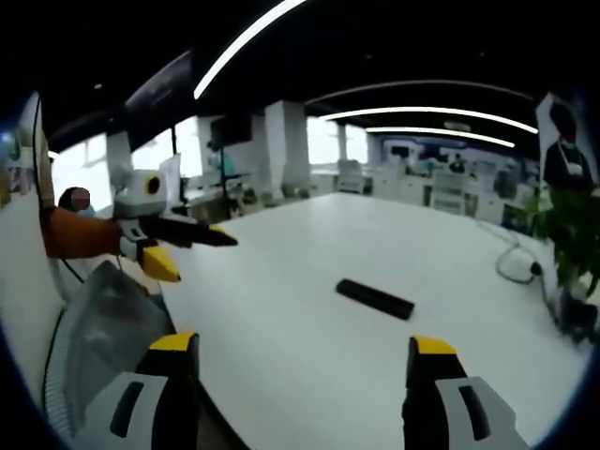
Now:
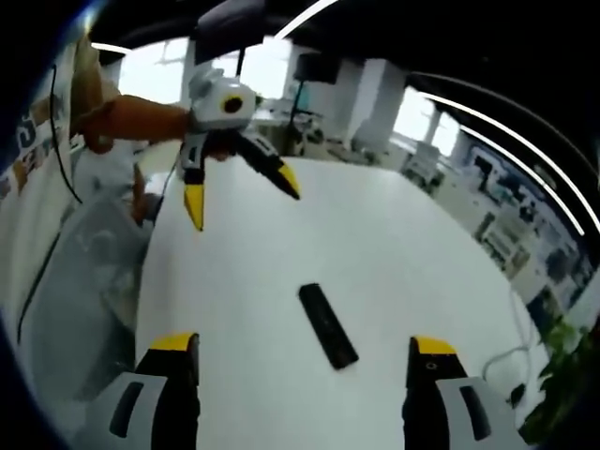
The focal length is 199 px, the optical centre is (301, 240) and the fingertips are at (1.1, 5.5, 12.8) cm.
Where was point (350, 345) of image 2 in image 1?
[400, 300]
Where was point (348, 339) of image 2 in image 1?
[396, 297]
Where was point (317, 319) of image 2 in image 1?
[361, 297]
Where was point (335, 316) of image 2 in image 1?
[374, 289]
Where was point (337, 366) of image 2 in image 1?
[403, 317]
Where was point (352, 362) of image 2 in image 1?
[411, 309]
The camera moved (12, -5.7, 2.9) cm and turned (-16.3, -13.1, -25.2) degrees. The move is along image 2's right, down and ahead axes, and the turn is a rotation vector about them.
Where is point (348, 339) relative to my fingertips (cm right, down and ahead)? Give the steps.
Same point in image 1: (396, 297)
Lens distortion: noticeable, but triangulation still works here
With the camera's turn undone = (396, 297) rotated by (16.3, 13.1, 25.2) degrees = (424, 291)
Parallax in x = 424 - 348 = 76 px
Pixels from centre = 424 - 301 = 123 px
Depth = (focal length · move right - pixels from centre · move ahead) / parallax = (199 · 12 - 123 · 2.9) / 76 = (2388 - 356.7) / 76 = 2031.3 / 76 = 26.7 cm
Right of the camera ≈ 7.0 cm
Down from the camera ≈ 15.0 cm
From the fingertips = (right, down, depth) - fingertips = (7.0, 15.0, 26.7) - (1.1, 5.5, 12.8) = (5.9, 9.5, 13.9) cm
Would closing now pinch that exact spot? no
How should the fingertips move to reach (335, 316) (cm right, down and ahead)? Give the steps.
Same point in image 1: (374, 289)
Lens distortion: small
With the camera's turn undone = (374, 289) rotated by (16.3, 13.1, 25.2) degrees = (406, 273)
Parallax in x = 406 - 335 = 71 px
Pixels from centre = 406 - 301 = 105 px
Depth = (focal length · move right - pixels from centre · move ahead) / parallax = (199 · 12 - 105 · 2.9) / 71 = (2388 - 304.5) / 71 = 2083.5 / 71 = 29.3 cm
Right of the camera ≈ 5.2 cm
Down from the camera ≈ 12.0 cm
From the fingertips = (right, down, depth) - fingertips = (5.2, 12.0, 29.3) - (1.1, 5.5, 12.8) = (4.1, 6.5, 16.5) cm
Would closing now pinch that exact spot? no
